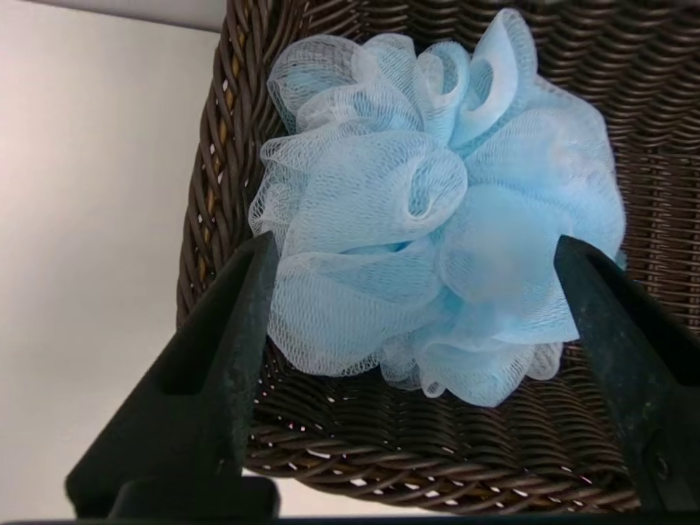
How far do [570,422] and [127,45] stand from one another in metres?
0.315

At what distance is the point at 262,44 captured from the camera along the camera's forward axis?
0.586 feet

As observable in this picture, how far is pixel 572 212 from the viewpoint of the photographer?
154mm

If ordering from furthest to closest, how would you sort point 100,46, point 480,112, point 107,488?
1. point 100,46
2. point 480,112
3. point 107,488

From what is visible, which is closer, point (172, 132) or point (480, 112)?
point (480, 112)

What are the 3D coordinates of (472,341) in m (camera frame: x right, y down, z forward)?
(0.042, 0.027, 0.158)

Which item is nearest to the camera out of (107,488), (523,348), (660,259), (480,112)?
(107,488)

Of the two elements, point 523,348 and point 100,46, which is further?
point 100,46

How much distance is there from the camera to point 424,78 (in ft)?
0.509

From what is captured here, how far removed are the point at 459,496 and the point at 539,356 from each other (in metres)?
0.063

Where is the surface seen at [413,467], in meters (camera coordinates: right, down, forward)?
(0.022, 0.070, 0.159)

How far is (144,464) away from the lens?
6.5 centimetres

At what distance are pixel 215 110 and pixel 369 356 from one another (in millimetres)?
103

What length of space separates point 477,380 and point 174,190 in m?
0.201

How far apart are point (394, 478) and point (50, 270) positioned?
0.747 ft

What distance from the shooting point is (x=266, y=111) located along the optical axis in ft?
0.591

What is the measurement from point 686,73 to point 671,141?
57 mm

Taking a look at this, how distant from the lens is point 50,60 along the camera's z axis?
288mm

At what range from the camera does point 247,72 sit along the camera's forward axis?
17.4cm

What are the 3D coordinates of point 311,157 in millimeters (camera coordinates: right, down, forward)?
(-12, -35, 158)

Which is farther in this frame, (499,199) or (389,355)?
(389,355)

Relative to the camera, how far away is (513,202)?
14.9 cm

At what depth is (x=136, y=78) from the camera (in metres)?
0.285
